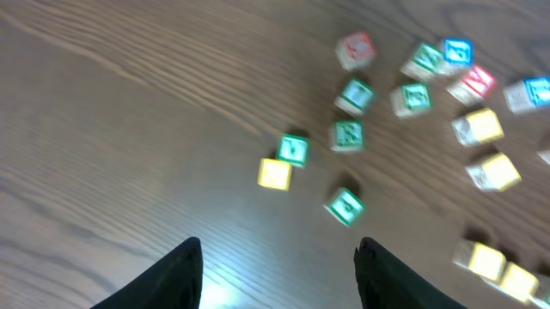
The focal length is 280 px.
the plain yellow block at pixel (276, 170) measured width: 3 cm
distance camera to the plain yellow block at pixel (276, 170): 31 cm
